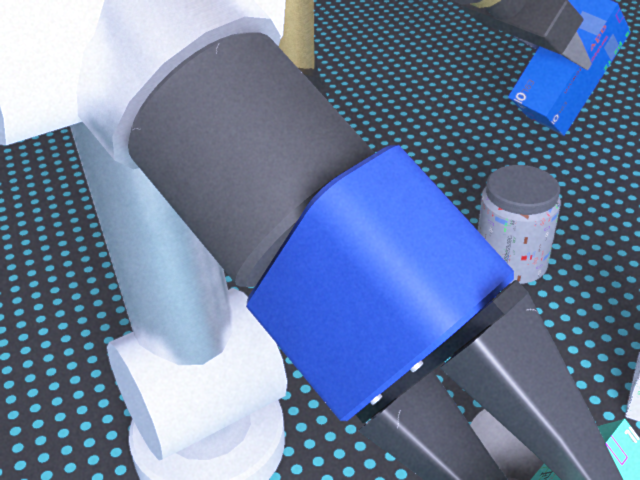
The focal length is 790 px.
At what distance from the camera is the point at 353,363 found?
28.7 centimetres

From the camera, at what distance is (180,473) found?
70.0cm

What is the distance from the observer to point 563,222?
1022 millimetres

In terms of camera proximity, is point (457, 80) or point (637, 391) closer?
point (637, 391)

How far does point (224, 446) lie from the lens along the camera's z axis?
70.7cm

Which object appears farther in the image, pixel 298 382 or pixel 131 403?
pixel 298 382

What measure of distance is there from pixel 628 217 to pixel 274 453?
581 millimetres

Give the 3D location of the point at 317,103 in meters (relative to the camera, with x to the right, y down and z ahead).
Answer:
(-0.001, -0.050, 0.293)

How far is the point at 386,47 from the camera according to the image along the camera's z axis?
1431 millimetres

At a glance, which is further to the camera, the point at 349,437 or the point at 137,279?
the point at 349,437

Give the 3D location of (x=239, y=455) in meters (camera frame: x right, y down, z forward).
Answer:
(-0.072, 0.194, 0.713)

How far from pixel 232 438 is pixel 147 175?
0.452 meters

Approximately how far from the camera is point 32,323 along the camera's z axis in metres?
0.901

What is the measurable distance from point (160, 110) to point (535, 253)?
2.255 feet

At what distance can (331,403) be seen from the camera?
31.1cm

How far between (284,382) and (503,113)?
71.5cm

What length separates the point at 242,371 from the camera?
0.660m
